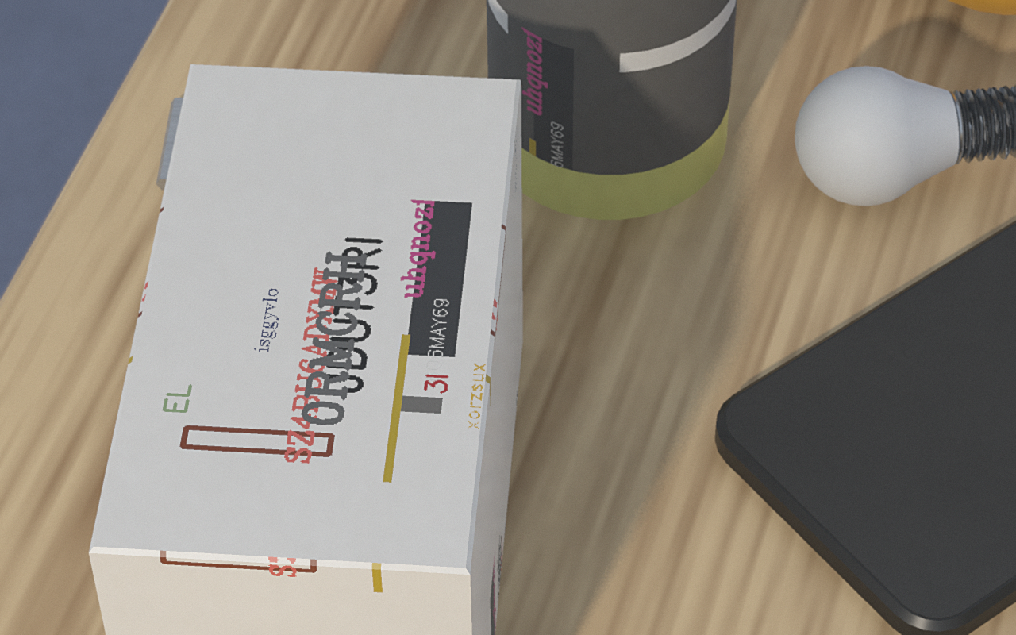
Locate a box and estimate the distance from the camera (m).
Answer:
[321, 363], 0.517 m

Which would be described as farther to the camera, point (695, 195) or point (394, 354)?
point (695, 195)

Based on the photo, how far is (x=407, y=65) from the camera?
682mm

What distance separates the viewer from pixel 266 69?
56.5cm

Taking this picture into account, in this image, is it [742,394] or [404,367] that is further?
[742,394]

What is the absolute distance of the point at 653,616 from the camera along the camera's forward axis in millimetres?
579

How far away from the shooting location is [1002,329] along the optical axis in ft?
2.02

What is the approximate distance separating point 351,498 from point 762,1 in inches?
9.53

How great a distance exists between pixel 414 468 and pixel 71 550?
11.8 centimetres

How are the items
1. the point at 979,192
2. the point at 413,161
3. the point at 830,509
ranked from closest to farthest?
the point at 413,161 → the point at 830,509 → the point at 979,192

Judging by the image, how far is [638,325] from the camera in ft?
2.06

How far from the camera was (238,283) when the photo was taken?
20.84 inches

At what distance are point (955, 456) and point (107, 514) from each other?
0.624ft

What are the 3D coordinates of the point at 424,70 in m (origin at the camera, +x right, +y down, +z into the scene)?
(-0.020, -0.059, 0.680)

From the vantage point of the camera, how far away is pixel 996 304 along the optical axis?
621 millimetres

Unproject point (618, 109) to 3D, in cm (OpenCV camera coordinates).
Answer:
(2.4, -4.5, 62.1)

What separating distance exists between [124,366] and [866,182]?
6.62 inches

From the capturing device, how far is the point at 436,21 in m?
0.69
